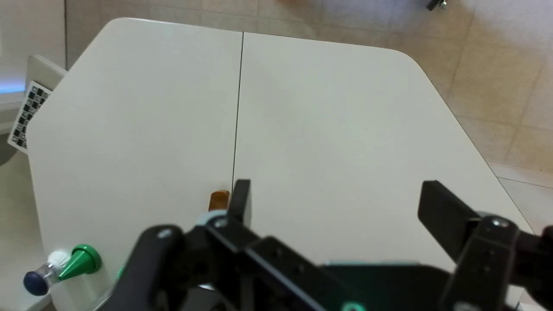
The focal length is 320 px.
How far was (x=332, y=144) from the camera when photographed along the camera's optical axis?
46.5 cm

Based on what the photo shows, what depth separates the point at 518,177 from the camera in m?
1.034

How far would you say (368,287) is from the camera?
0.087 meters

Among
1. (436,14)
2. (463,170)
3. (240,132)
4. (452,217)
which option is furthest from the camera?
(436,14)

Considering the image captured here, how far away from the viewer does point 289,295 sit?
78 millimetres

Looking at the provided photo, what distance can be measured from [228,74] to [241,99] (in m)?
0.041

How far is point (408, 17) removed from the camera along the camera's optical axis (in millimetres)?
989

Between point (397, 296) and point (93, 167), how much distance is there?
0.649 metres

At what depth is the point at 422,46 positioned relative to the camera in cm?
100.2

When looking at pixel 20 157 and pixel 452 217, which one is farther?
pixel 20 157

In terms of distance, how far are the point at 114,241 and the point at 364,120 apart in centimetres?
55.0

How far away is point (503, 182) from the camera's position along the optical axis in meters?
1.050

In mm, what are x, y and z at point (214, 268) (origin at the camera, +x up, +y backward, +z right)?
(-41, -116, -23)

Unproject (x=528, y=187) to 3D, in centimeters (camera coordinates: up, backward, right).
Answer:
(-9.9, -103.3, 81.6)

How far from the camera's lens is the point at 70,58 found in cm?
136.6

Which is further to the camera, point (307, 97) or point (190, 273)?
point (307, 97)

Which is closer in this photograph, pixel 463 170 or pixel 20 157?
pixel 463 170

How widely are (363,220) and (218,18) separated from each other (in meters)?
0.960

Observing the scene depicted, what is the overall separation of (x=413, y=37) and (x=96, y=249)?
1048 millimetres

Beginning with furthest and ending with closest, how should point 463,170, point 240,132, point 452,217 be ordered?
point 240,132 > point 463,170 > point 452,217

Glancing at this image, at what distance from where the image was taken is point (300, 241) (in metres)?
0.531

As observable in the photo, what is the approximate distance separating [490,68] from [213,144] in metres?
0.916

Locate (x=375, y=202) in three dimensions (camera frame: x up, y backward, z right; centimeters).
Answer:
(-6.9, -47.3, 14.6)
